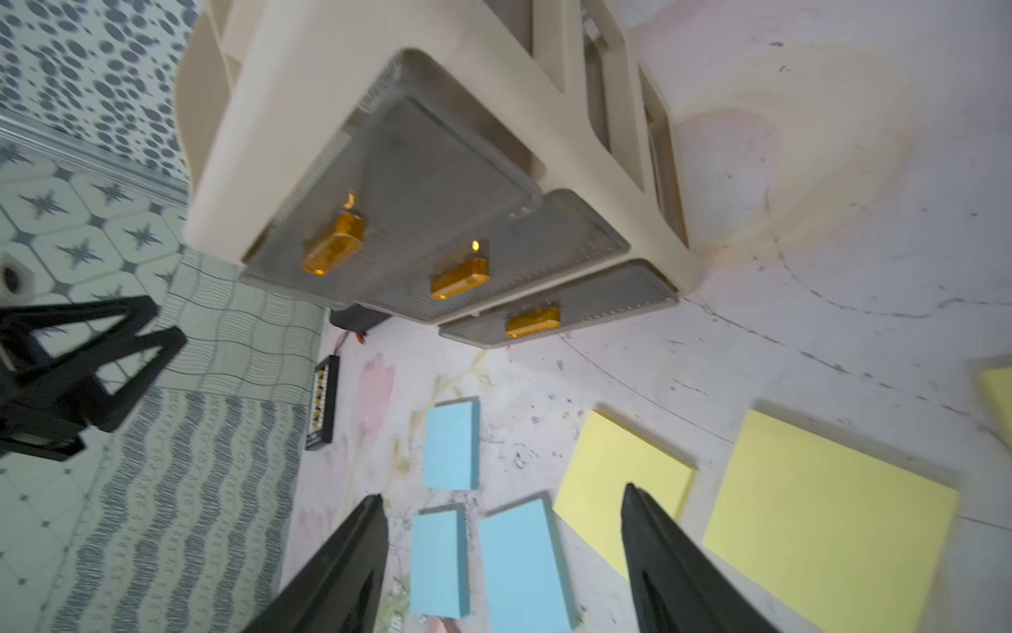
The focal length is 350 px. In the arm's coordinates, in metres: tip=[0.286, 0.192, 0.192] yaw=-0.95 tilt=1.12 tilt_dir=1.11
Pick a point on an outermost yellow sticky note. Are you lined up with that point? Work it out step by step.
Outermost yellow sticky note: pixel (827, 524)
Spot straight below the gripper: (712, 507)
Offset right in the image ≈ 0.053 m
Offset up in the image ≈ -0.006 m
Image right, in the arm's axes = (cos(yaw), sin(yaw)) = (cos(-0.95), sin(-0.95)) = (0.582, -0.813)
Image up, in the arm's axes = (-sin(yaw), cos(yaw)) = (0.813, 0.582)
Move = offset right × image right + offset up × image up = 0.053 × (0.582, -0.813) + (-0.006) × (0.813, 0.582) = (0.026, -0.047) m
Goal = tip + move = (0.286, 0.192) + (0.026, -0.047) = (0.312, 0.145) m
Length of the move = √(0.026² + (-0.047)²) = 0.054 m
Lined up (within 0.02 m)? 0.054 ≥ 0.02, so no
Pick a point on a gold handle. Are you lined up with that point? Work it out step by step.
Gold handle: pixel (535, 322)
Spot straight below the gripper: (712, 507)
Offset right in the image ≈ -0.070 m
Offset up in the image ≈ 0.110 m
Image right, in the arm's axes = (cos(yaw), sin(yaw)) = (cos(-0.95), sin(-0.95)) = (0.582, -0.813)
Image up, in the arm's axes = (-sin(yaw), cos(yaw)) = (0.813, 0.582)
Move = offset right × image right + offset up × image up = -0.070 × (0.582, -0.813) + 0.110 × (0.813, 0.582) = (0.049, 0.121) m
Goal = tip + move = (0.286, 0.192) + (0.049, 0.121) = (0.335, 0.313) m
Length of the move = √(0.049² + 0.121²) = 0.131 m
Lined up (within 0.02 m)? 0.131 ≥ 0.02, so no
